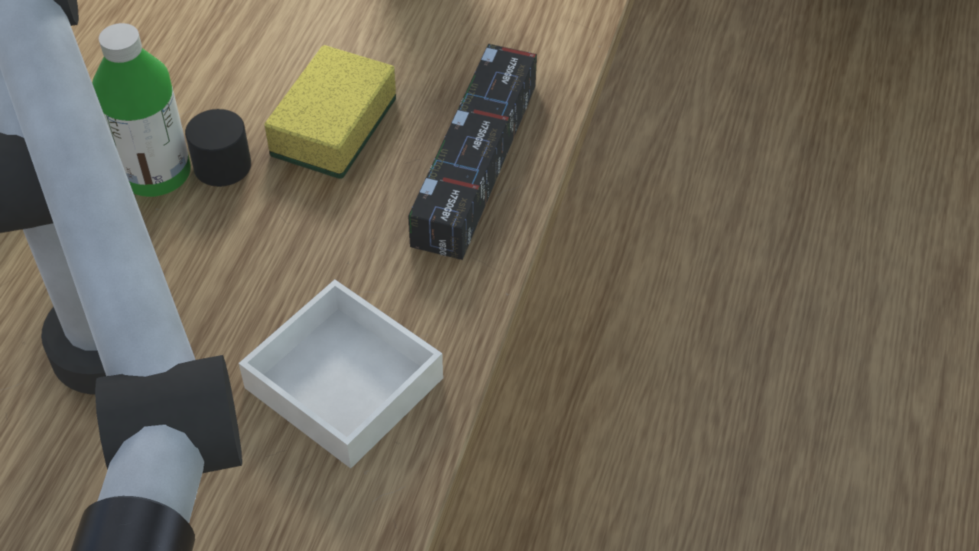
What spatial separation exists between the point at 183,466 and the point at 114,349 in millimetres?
85

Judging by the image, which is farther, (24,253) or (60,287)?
(24,253)

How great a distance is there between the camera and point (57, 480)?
96.7cm

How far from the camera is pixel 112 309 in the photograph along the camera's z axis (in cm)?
77.9

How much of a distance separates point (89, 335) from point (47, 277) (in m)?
0.07

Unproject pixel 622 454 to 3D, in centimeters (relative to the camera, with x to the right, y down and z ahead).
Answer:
(17.6, 23.7, 179.8)

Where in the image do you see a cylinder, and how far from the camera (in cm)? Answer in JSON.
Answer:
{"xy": [218, 147], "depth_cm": 111.1}

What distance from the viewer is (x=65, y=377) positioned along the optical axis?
1.00 m

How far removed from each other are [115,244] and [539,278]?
1.22m

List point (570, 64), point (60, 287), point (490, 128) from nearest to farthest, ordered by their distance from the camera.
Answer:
point (60, 287) < point (490, 128) < point (570, 64)

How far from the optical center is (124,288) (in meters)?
0.78

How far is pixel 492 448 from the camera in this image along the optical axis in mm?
1803

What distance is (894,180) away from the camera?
6.917ft

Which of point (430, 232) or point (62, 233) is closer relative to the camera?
point (62, 233)

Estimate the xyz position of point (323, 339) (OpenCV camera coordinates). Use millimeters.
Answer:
(-127, 49, 1042)

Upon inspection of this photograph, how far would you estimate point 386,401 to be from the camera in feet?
3.19

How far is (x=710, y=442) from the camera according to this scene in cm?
181.1

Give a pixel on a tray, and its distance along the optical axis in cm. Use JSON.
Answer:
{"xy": [342, 372], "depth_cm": 102.4}

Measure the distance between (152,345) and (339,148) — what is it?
38.5cm
